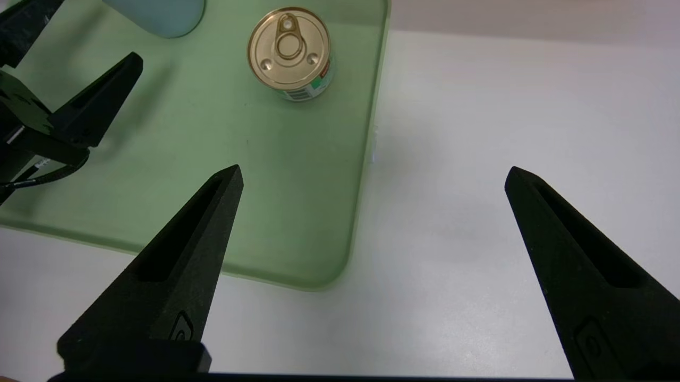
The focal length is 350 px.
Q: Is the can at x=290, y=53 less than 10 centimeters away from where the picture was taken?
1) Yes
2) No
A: 2) No
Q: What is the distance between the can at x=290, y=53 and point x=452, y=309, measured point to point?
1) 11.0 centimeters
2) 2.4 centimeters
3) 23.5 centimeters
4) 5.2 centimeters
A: 3) 23.5 centimeters
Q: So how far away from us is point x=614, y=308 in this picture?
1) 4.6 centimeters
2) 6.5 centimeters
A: 2) 6.5 centimeters
